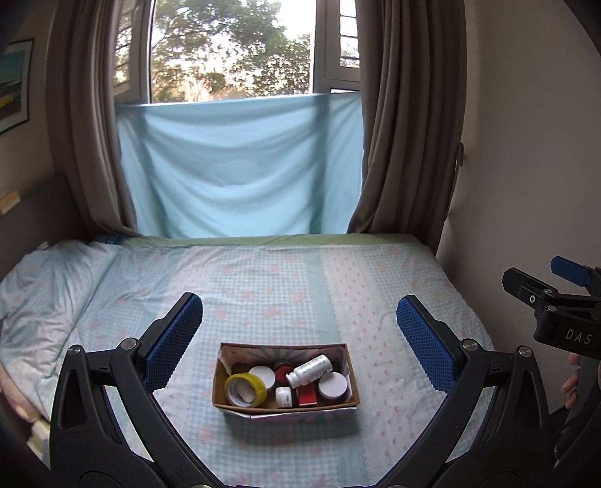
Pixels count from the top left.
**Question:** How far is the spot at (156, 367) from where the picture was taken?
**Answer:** Approx. 66 mm

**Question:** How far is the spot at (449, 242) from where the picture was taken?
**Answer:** Approx. 1005 mm

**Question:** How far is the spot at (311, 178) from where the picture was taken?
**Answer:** Approx. 1135 mm

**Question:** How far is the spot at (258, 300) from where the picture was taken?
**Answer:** Approx. 739 mm

